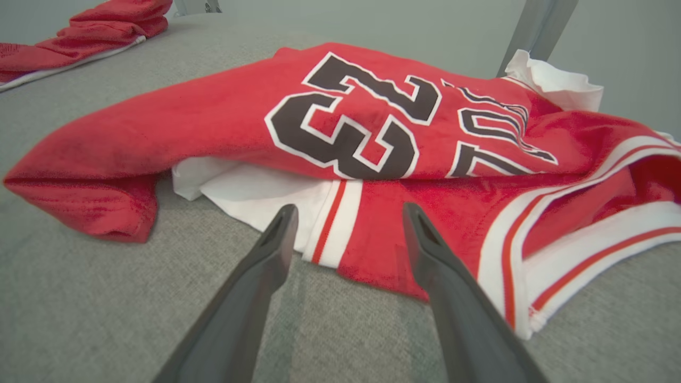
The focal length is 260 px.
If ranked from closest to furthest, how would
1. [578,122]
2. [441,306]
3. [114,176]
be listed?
[441,306]
[114,176]
[578,122]

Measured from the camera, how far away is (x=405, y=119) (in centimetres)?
14.1

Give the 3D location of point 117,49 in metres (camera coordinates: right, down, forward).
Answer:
(-0.272, -0.174, 0.308)

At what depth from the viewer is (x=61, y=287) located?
0.124 metres

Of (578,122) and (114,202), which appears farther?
(578,122)

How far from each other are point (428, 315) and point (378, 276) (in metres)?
0.026

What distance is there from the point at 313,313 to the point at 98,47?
15.53 inches

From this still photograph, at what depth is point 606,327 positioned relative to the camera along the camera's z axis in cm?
10.5

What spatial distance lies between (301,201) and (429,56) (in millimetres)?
536

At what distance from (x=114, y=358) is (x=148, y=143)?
9.4 cm

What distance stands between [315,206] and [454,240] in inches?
2.70

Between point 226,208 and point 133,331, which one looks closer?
point 133,331

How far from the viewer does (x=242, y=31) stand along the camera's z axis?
344mm

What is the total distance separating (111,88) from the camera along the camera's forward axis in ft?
0.811

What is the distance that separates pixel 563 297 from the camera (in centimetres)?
10.7

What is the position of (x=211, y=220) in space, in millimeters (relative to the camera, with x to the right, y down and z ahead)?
(-70, 16, 143)

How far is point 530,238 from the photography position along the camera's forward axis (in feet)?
0.385

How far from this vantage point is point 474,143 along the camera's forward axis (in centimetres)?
13.7

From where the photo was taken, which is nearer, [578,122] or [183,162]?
[183,162]

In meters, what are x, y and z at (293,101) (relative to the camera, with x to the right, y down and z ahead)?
(-0.023, -0.045, 0.132)

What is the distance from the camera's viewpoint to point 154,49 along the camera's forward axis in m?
0.312

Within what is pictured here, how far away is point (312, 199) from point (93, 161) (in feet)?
0.353

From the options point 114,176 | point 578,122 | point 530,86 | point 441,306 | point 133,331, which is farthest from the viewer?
point 530,86
